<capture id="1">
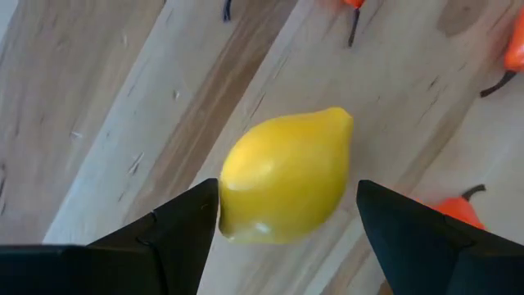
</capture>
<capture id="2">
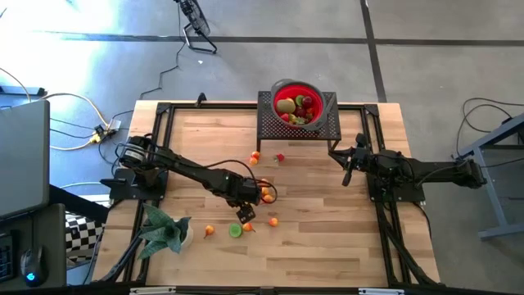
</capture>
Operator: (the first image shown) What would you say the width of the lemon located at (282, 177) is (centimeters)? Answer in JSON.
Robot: {"answer_cm": 4}
